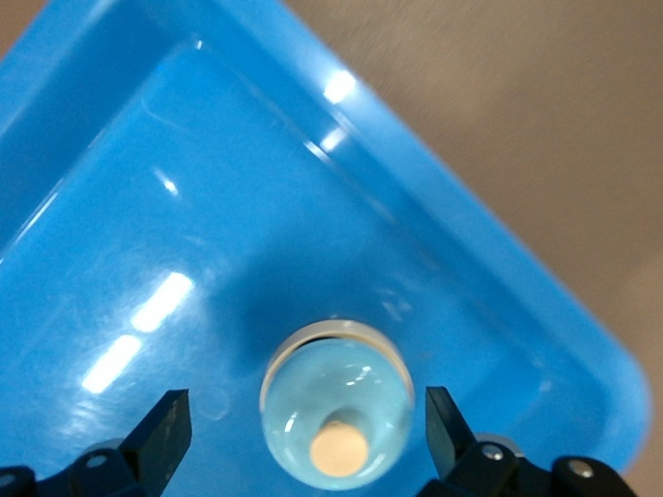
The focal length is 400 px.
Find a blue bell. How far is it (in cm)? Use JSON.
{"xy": [337, 407], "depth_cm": 14.8}
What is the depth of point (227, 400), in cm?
18.3
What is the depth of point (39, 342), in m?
0.174
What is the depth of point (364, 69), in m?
0.164
